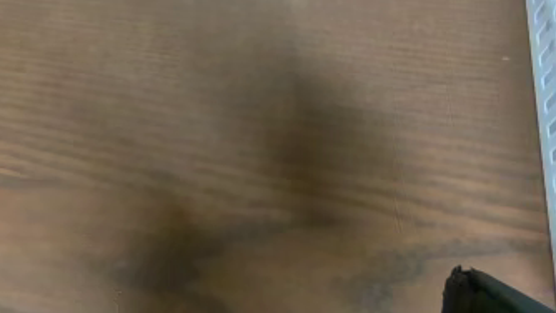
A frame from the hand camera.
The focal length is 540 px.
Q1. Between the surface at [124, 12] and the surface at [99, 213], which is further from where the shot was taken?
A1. the surface at [124, 12]

